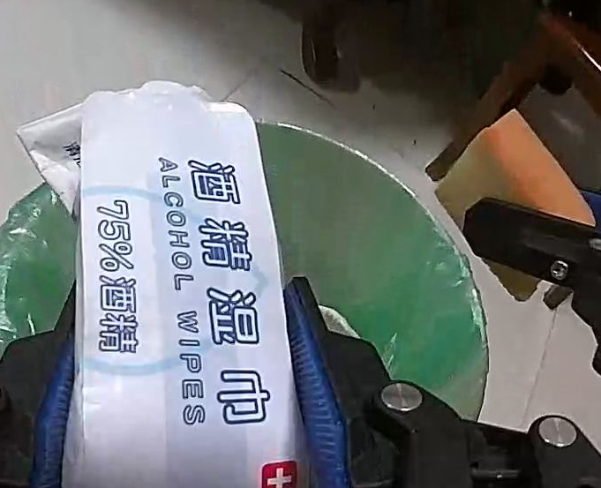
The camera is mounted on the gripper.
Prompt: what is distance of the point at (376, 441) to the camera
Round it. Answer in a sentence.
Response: The point at (376, 441) has a depth from the camera of 8 cm.

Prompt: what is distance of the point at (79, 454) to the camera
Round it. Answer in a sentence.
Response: The point at (79, 454) has a depth from the camera of 8 cm.

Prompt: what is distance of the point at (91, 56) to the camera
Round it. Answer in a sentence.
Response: The point at (91, 56) has a depth from the camera of 93 cm.

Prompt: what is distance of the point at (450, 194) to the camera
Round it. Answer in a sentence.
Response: The point at (450, 194) has a depth from the camera of 17 cm.

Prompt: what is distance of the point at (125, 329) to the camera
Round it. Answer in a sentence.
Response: The point at (125, 329) has a depth from the camera of 9 cm.

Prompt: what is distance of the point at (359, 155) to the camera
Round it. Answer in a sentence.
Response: The point at (359, 155) has a depth from the camera of 31 cm.

